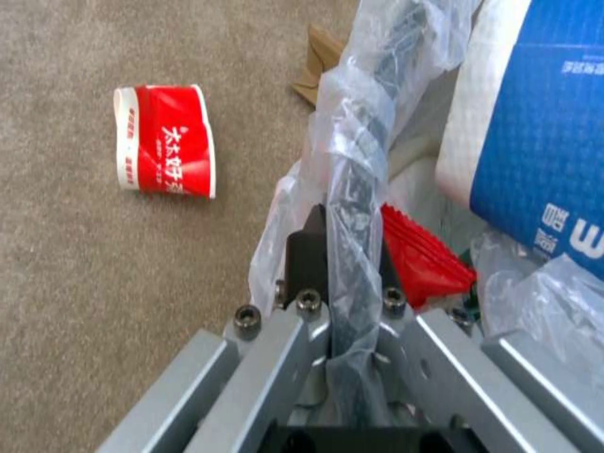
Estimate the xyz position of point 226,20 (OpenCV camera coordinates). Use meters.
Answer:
(-0.129, -0.269, 0.526)

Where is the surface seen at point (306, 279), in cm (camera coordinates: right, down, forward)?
(0.2, 1.3, 10.7)

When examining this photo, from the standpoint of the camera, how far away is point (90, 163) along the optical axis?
0.392 m

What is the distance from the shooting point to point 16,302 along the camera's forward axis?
0.323 metres

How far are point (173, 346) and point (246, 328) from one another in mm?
279

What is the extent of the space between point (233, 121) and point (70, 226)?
0.747 ft

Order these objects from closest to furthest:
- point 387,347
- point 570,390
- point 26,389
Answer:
1. point 570,390
2. point 387,347
3. point 26,389

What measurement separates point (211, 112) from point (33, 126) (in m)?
0.226

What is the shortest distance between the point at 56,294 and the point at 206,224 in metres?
0.169

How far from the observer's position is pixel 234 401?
2.62 inches

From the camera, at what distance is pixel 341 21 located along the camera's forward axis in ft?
1.876

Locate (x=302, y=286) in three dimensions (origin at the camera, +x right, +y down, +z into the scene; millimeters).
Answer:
(0, 15, 105)

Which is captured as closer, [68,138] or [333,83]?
[333,83]

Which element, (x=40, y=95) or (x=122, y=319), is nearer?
(x=122, y=319)

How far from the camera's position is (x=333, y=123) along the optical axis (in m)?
0.114

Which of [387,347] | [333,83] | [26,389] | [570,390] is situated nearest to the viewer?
[570,390]

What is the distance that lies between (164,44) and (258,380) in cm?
52.4

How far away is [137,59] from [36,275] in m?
0.270

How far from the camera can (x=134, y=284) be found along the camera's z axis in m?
0.349

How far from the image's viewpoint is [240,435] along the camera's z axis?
0.197ft

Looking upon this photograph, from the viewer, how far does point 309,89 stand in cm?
48.8

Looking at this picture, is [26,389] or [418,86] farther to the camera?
[26,389]

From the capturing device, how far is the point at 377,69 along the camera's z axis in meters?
0.112
